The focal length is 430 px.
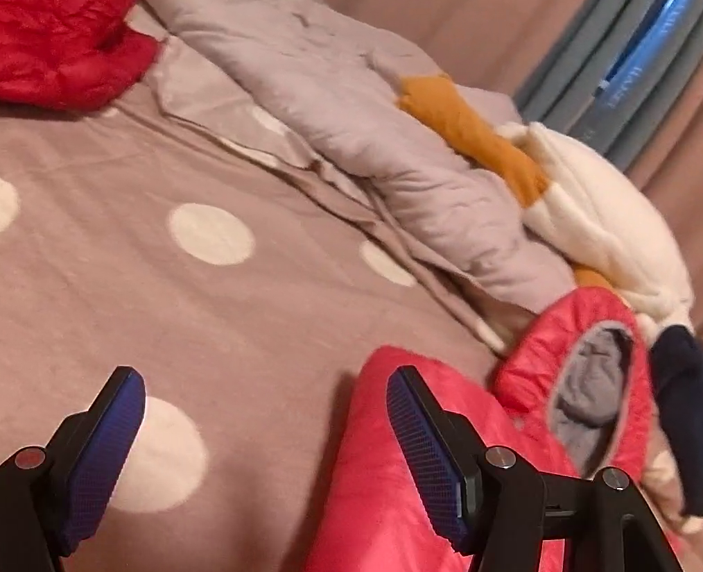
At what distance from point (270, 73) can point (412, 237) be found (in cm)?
28.5

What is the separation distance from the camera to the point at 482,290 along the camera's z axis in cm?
44.3

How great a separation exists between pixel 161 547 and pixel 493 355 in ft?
1.203

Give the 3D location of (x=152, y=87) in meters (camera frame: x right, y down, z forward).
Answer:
(-0.210, -0.217, 0.390)

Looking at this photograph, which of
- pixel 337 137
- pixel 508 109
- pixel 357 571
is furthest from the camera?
pixel 508 109

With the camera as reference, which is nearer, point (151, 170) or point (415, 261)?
point (151, 170)

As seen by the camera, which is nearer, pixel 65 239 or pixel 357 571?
pixel 357 571

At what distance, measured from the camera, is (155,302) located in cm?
24.3

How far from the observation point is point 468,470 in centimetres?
7.7

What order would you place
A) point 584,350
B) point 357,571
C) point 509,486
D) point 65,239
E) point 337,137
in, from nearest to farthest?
point 509,486 < point 357,571 < point 65,239 < point 584,350 < point 337,137

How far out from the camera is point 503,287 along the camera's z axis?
1.462 feet

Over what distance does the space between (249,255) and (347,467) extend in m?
0.181

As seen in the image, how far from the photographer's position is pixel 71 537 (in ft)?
0.177

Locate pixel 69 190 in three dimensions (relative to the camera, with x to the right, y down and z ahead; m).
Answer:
(-0.199, -0.068, 0.251)

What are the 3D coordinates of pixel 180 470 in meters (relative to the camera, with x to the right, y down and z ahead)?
(-0.082, 0.095, 0.189)

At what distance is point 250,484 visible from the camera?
20.7 centimetres

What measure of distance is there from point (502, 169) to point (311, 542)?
55.0 cm

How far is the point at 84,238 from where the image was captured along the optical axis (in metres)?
0.236

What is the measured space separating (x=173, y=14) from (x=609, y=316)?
0.701m

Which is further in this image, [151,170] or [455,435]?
[151,170]

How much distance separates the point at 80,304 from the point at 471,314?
366 millimetres

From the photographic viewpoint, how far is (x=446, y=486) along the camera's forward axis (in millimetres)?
78

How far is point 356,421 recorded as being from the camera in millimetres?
235
